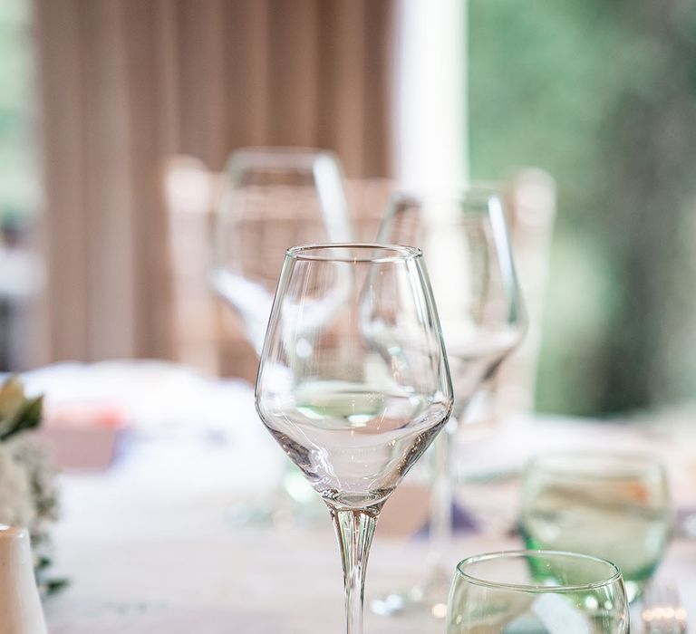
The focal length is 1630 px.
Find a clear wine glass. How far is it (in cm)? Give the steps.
Position in the image: (465, 336)
Edge pixels: (436, 615), (468, 191)
Apparent size = √((468 − 436)² + (615 − 191)²) = 425 px
Physical size ≈ 22.7 cm
Distance = focal length × physical size ÷ apparent size = 1630 × 22.7 ÷ 425 = 87.1 cm
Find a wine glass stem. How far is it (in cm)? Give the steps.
Position in the image: (440, 502)
Edge pixels: (437, 576), (449, 422)
Apparent size = √((449 − 437)² + (576 − 422)²) = 154 px
Physical size ≈ 8.3 cm
Distance = focal length × physical size ÷ apparent size = 1630 × 8.3 ÷ 154 = 87.9 cm
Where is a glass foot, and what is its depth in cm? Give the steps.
Position in the image: (417, 599)
Edge pixels: (372, 611), (449, 590)
Apparent size = √((449 − 372)² + (611 − 590)²) = 80 px
Physical size ≈ 4.1 cm
Distance = focal length × physical size ÷ apparent size = 1630 × 4.1 ÷ 80 = 83.5 cm
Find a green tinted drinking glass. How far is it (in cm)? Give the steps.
Position in the image: (537, 594)
Edge pixels: (450, 594), (626, 598)
Apparent size = √((626 − 450)² + (598 − 594)²) = 176 px
Physical size ≈ 7.2 cm
Distance = focal length × physical size ÷ apparent size = 1630 × 7.2 ÷ 176 = 66.7 cm
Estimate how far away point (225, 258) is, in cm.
107.3
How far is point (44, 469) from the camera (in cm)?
84.9
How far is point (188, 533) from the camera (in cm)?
97.3
